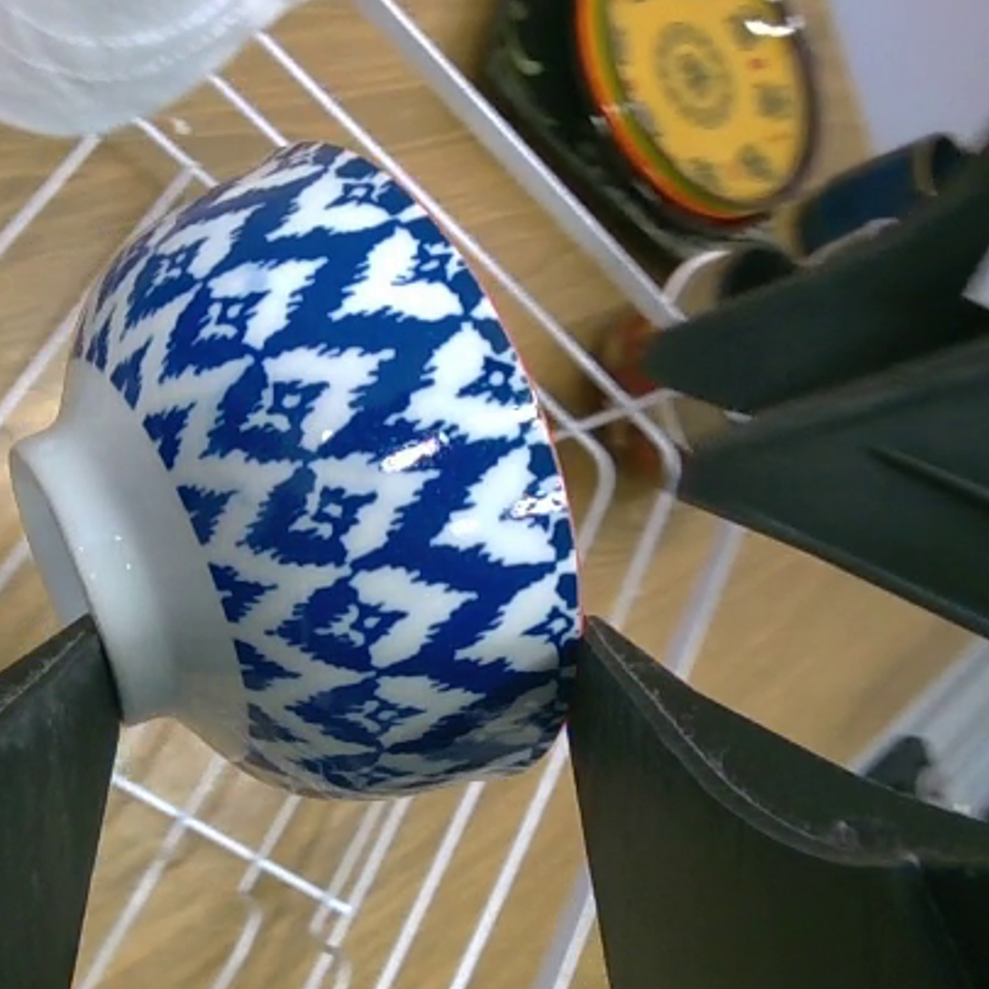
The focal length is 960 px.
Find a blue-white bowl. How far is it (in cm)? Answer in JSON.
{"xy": [291, 484], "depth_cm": 11.8}
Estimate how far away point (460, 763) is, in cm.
13.8
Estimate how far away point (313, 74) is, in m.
0.391
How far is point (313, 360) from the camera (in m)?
0.119
